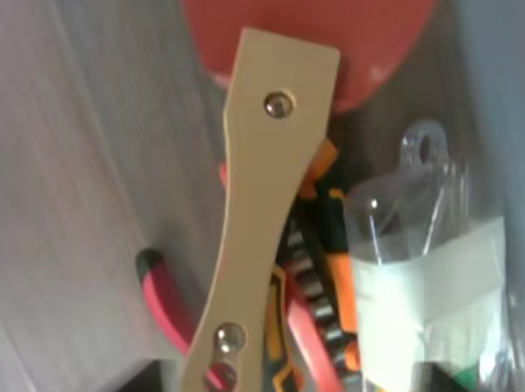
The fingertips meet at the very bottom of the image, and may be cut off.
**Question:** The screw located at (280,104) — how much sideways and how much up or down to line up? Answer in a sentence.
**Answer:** Go 3 mm left and 46 mm up.

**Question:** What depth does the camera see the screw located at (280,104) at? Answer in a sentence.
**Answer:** I'd say 145 mm.

